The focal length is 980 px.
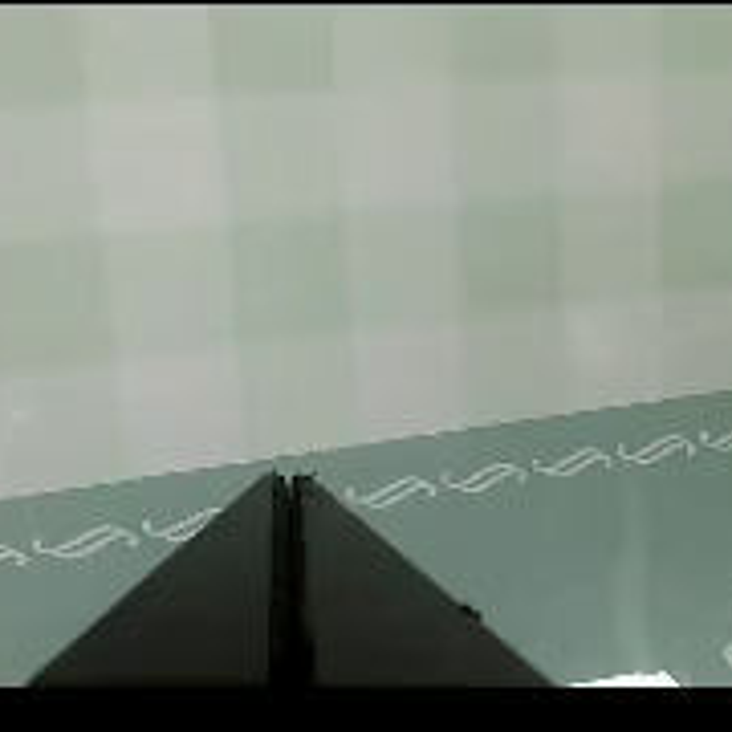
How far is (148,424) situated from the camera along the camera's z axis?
0.31 metres

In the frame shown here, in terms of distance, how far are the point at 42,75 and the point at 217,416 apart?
117 millimetres

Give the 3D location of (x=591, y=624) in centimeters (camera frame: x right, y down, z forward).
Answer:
(8.5, 9.7, 37.4)

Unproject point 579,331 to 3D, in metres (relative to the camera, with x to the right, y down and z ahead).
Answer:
(0.075, -0.012, 0.351)

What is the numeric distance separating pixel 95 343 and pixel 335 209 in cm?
8.7

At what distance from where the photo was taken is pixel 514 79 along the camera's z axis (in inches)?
12.77

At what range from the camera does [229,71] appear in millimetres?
295

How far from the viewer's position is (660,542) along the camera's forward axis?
0.38 metres

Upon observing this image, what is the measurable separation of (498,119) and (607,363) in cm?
9.7

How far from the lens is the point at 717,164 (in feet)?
1.17

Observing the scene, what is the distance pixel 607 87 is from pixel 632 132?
0.02m

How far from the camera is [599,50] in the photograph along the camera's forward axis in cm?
33.1

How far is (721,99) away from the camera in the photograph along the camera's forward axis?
1.149ft

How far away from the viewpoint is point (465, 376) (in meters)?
0.34

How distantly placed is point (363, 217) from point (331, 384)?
0.06m

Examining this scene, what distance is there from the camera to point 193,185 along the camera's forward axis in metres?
0.30

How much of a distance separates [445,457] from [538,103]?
124 mm

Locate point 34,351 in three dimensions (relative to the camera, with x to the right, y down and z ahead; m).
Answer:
(-0.101, -0.004, 0.293)
